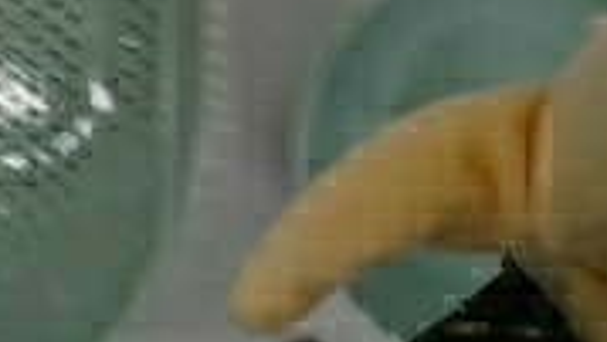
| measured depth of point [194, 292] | 361 millimeters. |
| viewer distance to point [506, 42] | 353 millimeters. |
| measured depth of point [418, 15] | 359 millimeters. |
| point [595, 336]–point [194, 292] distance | 236 millimeters. |
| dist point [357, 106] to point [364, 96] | 4 millimeters. |
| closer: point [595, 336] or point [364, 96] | Point [595, 336]. |
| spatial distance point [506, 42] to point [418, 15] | 32 millimeters. |
